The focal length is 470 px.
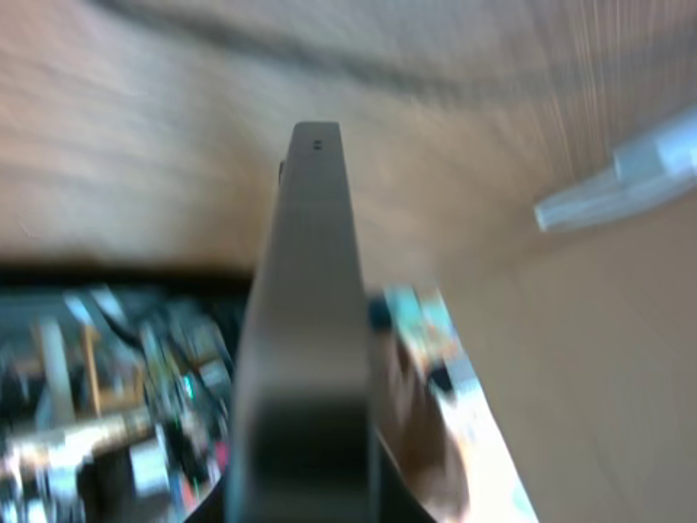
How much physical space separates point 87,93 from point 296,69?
0.247 ft

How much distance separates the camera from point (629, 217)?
725 mm

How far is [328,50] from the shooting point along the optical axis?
0.576 feet

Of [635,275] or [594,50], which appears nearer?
[594,50]

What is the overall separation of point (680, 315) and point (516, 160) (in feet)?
1.660

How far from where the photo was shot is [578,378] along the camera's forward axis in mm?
753

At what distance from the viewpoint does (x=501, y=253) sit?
68.8cm

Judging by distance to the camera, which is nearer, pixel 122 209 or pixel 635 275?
pixel 122 209

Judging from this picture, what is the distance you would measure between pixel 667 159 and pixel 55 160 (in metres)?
0.433

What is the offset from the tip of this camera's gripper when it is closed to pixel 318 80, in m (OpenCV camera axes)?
(-0.005, -0.107, 0.095)

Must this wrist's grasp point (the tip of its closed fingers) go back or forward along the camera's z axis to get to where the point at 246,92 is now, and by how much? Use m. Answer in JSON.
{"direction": "forward", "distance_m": 0.087}

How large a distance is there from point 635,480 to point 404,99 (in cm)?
73.9

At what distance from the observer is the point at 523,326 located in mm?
801

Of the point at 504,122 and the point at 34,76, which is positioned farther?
the point at 504,122

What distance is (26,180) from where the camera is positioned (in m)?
0.187

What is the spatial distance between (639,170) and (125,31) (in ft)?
1.360

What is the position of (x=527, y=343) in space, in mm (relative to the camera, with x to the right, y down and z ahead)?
(296, 136, 797)

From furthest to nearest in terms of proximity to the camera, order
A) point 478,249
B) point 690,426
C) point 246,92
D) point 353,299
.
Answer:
point 690,426
point 478,249
point 246,92
point 353,299

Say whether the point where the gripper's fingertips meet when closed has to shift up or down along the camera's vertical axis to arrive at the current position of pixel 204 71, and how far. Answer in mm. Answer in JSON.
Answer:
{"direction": "up", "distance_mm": 101}

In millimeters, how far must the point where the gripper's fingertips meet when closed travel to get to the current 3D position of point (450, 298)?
804

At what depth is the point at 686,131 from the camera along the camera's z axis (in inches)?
15.01

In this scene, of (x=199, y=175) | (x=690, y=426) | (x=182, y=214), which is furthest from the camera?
(x=690, y=426)

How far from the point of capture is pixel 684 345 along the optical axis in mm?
682

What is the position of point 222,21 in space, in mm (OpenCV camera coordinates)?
(-40, -76, 146)

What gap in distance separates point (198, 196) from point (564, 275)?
68.0 cm

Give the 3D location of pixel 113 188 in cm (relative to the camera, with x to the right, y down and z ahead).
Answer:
(-11.0, -3.5, 21.4)

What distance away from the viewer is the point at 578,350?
0.755m
